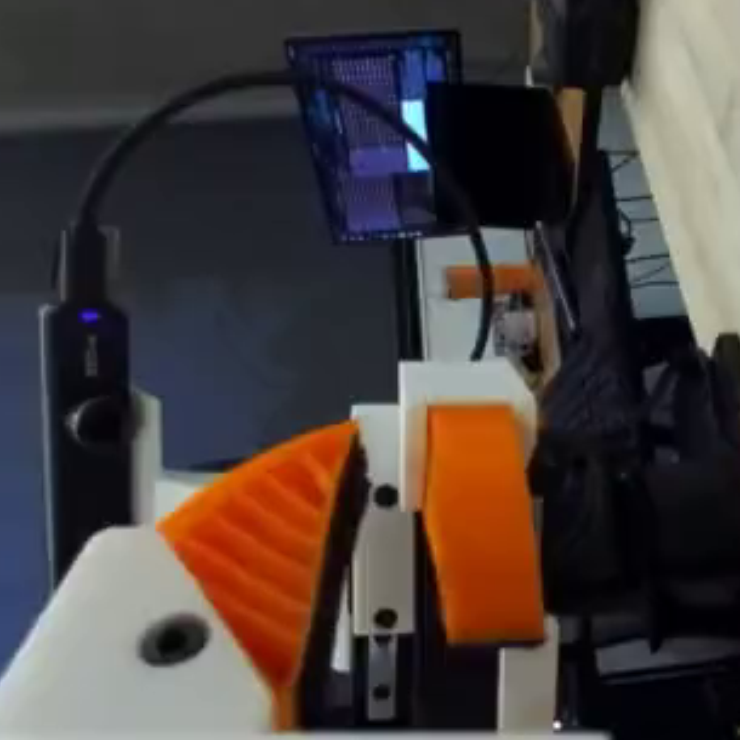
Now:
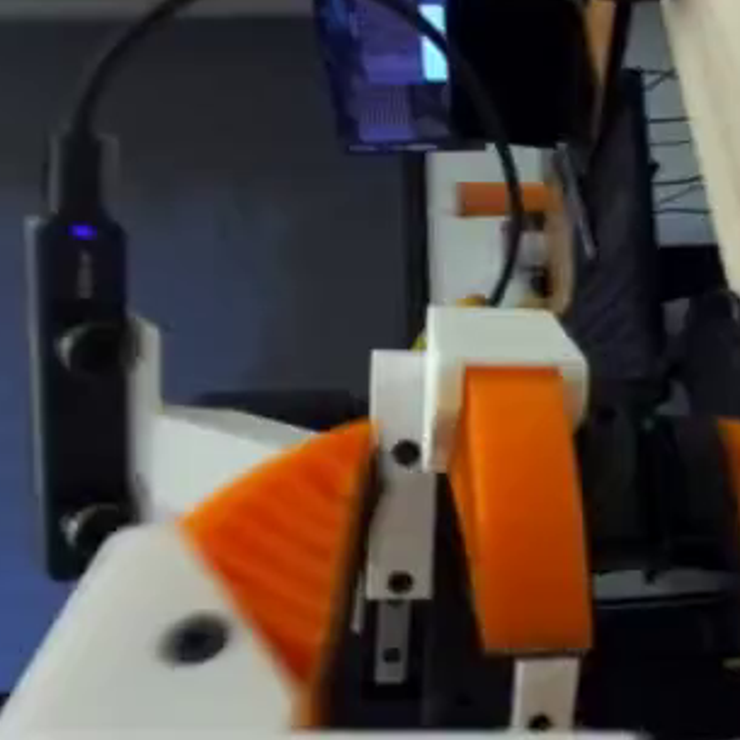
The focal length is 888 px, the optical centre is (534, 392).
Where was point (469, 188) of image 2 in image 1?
[456, 270]
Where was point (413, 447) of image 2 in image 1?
[392, 490]
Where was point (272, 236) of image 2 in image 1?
[266, 327]
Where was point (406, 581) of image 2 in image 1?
[390, 616]
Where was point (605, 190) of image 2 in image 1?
[582, 265]
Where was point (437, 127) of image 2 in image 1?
[423, 214]
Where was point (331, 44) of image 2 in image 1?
[318, 141]
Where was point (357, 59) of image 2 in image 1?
[343, 154]
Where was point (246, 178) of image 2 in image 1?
[239, 273]
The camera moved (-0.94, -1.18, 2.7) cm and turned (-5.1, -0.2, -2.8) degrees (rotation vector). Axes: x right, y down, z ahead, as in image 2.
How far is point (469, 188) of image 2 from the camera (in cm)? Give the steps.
Match in image 1: (456, 270)
Lens distortion: small
Without the rotation = (456, 270) rotated by (5.1, 0.2, 2.8) degrees = (466, 185)
Shift in x = 466 − 469 = -3 px, too small to triangulate
Depth ≈ 202.8 cm
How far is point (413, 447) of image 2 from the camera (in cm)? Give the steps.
Match in image 1: (392, 490)
Lens distortion: small
Without the rotation = (392, 490) rotated by (5.1, 0.2, 2.8) degrees = (393, 404)
Shift in y = 404 − 447 = -43 px
Pixels from centre = 404 − 392 = 12 px
Depth = (focal length × move down − pixels from centre × move ahead) / shift = (888 × (-1.18) − 12 × 2.7) / (-43) = (-1047.84 − 32.4) / (-43) = -1080.24 / (-43) = 25.1 cm
